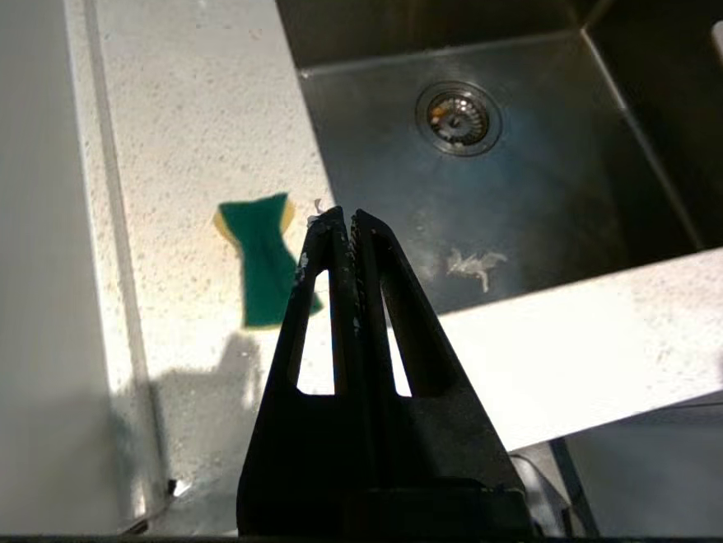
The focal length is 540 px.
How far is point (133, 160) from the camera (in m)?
0.402
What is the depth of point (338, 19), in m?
0.650
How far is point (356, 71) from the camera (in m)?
0.727
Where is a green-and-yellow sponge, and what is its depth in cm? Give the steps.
Location: (264, 266)
Opposite edges: (251, 200), (275, 331)
Size in the image = √((275 − 251)² + (331 − 200)²) = 133 px
Physical size ≈ 9.5 cm
Depth = focal length × physical size / size in the image = 540 × 9.5 / 133 = 38.6 cm
